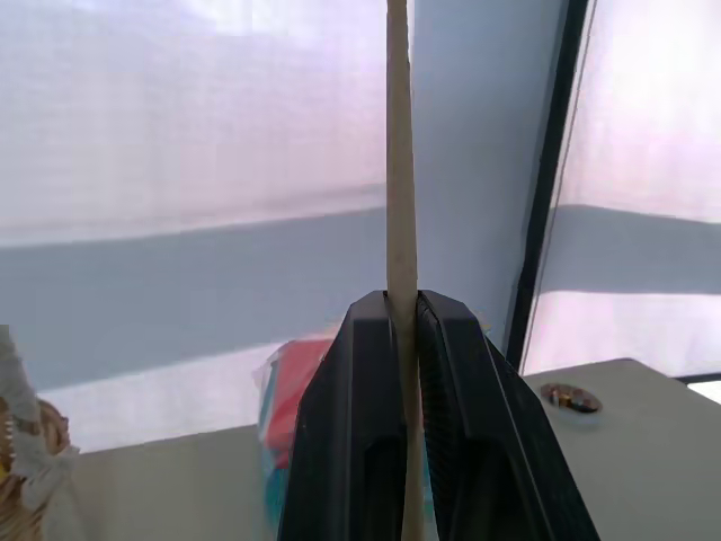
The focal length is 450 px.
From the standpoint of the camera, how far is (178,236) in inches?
25.47

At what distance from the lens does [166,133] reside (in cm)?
60.5

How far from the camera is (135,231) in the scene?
24.52 inches

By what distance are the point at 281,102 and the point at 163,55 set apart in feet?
0.528

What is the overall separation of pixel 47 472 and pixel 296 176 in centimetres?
48.9

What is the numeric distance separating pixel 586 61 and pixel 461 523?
93.8 cm

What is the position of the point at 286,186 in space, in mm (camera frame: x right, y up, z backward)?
(-111, 131, -684)

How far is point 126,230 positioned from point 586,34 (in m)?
0.833

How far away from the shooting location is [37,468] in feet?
0.997

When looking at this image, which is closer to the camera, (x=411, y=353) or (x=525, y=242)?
(x=411, y=353)

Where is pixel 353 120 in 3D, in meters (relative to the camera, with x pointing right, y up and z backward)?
(-0.009, 0.235, -0.688)

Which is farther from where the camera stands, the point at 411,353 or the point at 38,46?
the point at 38,46

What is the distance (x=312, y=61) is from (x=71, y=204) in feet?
1.263

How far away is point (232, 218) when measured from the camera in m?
0.669

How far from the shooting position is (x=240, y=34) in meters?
0.600

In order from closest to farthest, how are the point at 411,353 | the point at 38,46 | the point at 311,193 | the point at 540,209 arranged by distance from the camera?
the point at 411,353 < the point at 38,46 < the point at 311,193 < the point at 540,209

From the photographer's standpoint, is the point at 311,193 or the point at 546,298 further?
the point at 546,298

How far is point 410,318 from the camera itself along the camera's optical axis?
0.300ft

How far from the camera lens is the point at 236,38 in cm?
60.0

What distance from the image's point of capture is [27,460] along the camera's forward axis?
30.1 cm

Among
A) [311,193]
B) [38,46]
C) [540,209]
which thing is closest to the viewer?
[38,46]

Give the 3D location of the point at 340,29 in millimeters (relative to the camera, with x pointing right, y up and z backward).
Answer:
(-27, 349, -637)

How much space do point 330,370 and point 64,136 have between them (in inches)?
25.51
